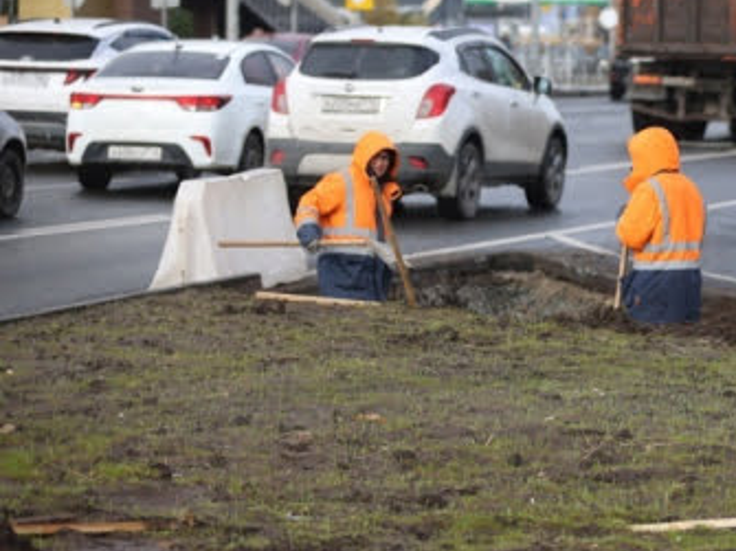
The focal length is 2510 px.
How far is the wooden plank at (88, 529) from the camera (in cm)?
719.5
